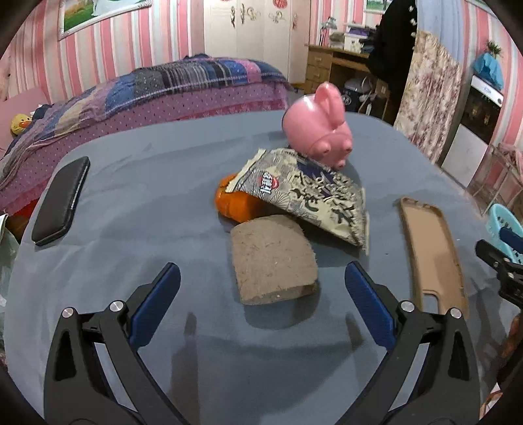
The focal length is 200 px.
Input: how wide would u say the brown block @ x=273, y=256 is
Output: ~2.0 inches
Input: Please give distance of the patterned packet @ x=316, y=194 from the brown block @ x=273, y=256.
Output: ~2.5 inches
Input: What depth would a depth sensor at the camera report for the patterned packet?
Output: ~6.1 inches
